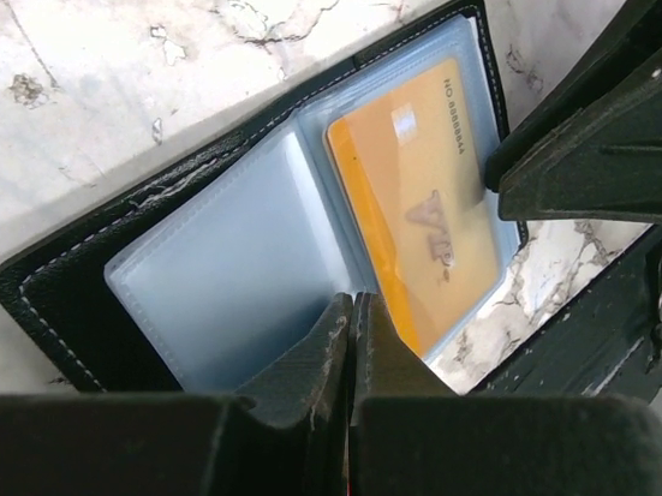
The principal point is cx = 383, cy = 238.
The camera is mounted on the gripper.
Work out the vector from the gripper's fingertips to the gold credit card, giving x, y, z in centimeters along the camera axes x forward, y left, z up.
(0.7, -1.3, 4.8)

